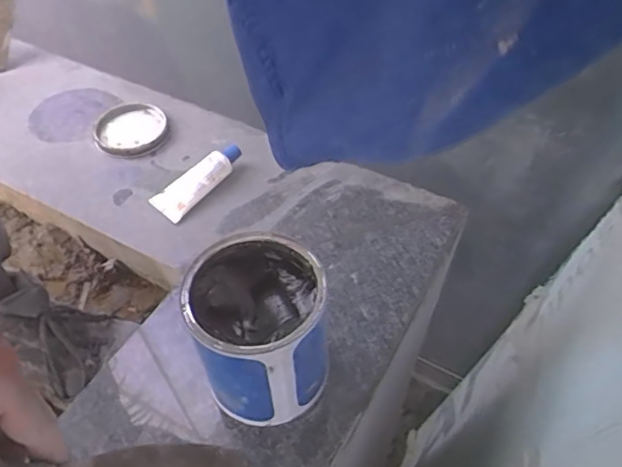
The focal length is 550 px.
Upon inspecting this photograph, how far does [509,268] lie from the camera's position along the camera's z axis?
952mm

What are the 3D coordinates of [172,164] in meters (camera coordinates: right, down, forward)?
(-0.161, -0.080, 0.641)

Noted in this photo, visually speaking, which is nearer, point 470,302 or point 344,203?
point 344,203

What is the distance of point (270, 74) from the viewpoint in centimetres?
15.6

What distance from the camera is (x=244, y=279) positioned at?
0.42 m

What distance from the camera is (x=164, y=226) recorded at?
57.7 cm

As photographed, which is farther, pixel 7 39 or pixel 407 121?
pixel 7 39

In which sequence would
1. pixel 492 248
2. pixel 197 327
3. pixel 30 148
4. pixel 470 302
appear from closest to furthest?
pixel 197 327, pixel 30 148, pixel 492 248, pixel 470 302

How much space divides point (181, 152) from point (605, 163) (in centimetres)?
55.6

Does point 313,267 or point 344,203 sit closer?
point 313,267

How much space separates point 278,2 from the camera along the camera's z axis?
0.14 metres

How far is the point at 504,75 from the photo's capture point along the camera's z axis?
3.02 inches

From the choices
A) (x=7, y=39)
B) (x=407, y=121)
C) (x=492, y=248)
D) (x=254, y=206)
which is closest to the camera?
(x=407, y=121)

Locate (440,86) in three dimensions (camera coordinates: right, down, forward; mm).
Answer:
(20, -23, 87)

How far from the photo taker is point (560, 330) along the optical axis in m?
0.68

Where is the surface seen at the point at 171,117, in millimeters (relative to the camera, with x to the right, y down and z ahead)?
(-173, -143, 681)

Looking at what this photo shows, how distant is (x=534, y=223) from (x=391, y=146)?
2.693 ft

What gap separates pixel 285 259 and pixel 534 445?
34.4cm

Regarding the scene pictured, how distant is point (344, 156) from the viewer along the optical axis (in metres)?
0.13

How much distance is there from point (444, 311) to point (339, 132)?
42.70 inches

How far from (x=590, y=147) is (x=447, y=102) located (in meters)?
0.74

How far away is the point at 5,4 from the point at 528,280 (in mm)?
900

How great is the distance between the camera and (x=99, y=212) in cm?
58.9
